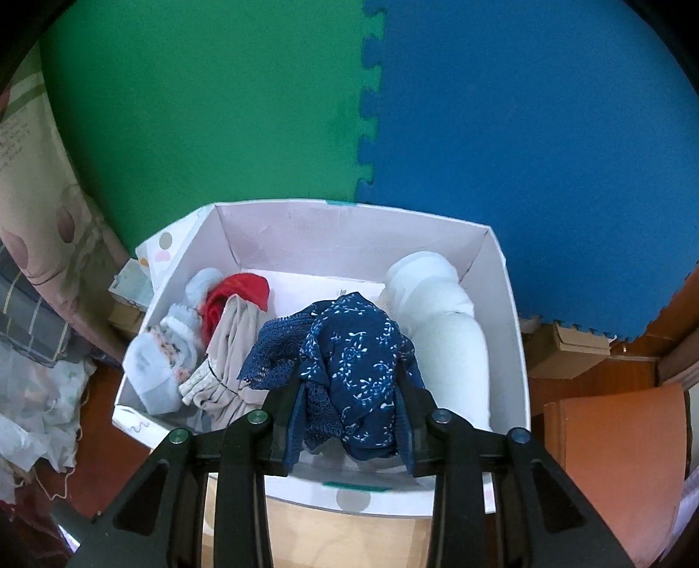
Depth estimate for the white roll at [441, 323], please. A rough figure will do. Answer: 6 inches
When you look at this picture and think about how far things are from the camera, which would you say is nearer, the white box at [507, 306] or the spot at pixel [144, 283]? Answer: the white box at [507, 306]
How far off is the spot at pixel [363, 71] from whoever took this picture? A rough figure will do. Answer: 10 inches
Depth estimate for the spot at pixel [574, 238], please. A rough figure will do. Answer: 14 inches
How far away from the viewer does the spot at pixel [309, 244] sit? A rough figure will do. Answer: 11 inches
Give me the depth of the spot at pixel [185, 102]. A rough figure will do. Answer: 11 inches
